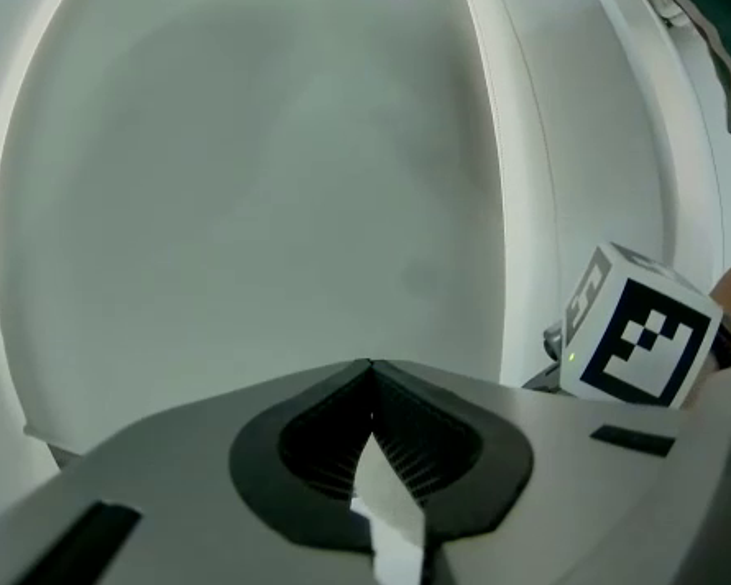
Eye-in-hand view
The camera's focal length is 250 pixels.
the spot at pixel [386, 145] distance from viewpoint (millimetres): 302
estimated depth of the spot at pixel [319, 217] (millimetres): 305
sensor-to-spot at pixel [396, 456] distance (millimetres): 103
depth of the spot at pixel [263, 173] (millimetres): 265
